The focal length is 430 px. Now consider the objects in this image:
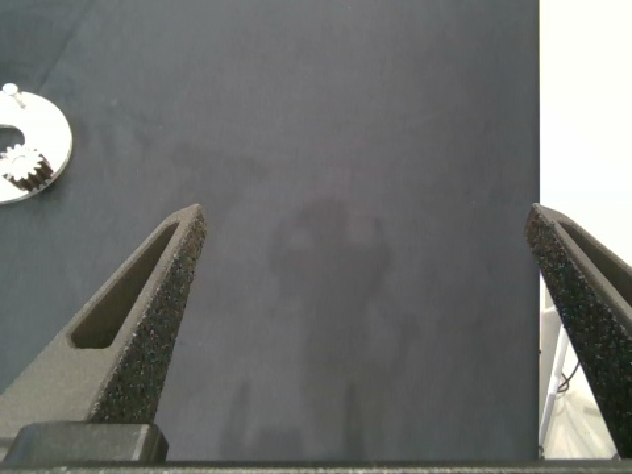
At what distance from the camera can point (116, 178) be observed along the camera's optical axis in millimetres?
477

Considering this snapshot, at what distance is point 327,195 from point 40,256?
1.006ft

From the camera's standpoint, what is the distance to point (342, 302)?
45.5cm

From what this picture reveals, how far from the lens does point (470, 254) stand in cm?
48.9

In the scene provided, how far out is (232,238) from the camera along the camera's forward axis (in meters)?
0.467

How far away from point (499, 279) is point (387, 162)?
0.623ft

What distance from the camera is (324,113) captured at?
537 millimetres

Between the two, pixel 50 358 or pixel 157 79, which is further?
pixel 157 79

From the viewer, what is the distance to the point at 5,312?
1.364 ft

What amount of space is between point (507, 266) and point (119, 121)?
48.3cm

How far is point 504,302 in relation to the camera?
47.3cm

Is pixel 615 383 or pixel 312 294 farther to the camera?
pixel 312 294

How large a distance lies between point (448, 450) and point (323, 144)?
0.361 m

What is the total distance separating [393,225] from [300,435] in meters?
0.242

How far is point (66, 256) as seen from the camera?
1.445ft

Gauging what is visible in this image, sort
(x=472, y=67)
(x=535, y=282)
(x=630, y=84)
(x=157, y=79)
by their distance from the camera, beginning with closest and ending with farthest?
(x=535, y=282)
(x=157, y=79)
(x=472, y=67)
(x=630, y=84)

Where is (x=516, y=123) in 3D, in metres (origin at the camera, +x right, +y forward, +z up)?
(0.269, 0.564, 0.153)

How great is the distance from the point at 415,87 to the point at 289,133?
0.615 feet

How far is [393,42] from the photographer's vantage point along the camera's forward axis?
59.1 cm

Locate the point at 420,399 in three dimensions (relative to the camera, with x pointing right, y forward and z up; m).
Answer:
(0.106, 0.428, -0.164)

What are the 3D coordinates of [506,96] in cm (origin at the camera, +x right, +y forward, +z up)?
(26.1, 57.8, 19.3)

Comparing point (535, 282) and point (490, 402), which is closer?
point (490, 402)

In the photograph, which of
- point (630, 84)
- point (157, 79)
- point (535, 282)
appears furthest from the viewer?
point (630, 84)
